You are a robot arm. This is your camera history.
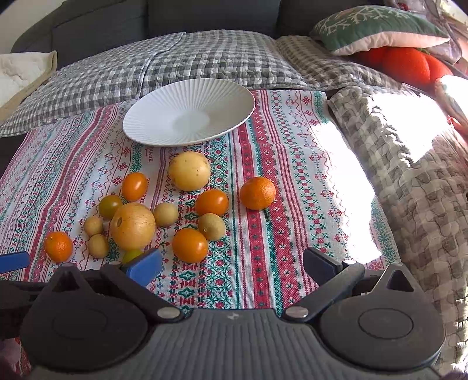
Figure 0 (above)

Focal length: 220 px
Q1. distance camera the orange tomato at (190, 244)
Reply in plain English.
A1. 19.5 centimeters or so.

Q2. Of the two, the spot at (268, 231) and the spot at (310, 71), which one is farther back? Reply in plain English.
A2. The spot at (310, 71), by depth.

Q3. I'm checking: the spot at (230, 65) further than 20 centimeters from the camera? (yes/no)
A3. Yes

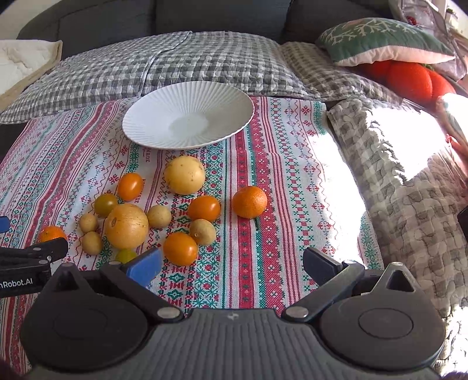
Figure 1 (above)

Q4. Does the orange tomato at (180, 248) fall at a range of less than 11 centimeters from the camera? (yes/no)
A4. No

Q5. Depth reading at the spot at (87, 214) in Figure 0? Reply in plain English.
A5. 24.3 centimeters from the camera.

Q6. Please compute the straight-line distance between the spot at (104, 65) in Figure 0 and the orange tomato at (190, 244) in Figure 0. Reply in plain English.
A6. Somewhere around 61.6 centimeters.

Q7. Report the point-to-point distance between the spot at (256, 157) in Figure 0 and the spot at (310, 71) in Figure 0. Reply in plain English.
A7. They're about 31.0 centimeters apart.

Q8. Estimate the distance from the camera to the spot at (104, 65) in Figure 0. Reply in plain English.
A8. 47.1 centimeters or so.

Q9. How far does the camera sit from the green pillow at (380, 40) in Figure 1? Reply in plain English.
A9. 31.6 centimeters, roughly.

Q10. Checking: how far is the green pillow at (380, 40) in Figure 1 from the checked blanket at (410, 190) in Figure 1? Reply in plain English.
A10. I'd say 39.3 centimeters.

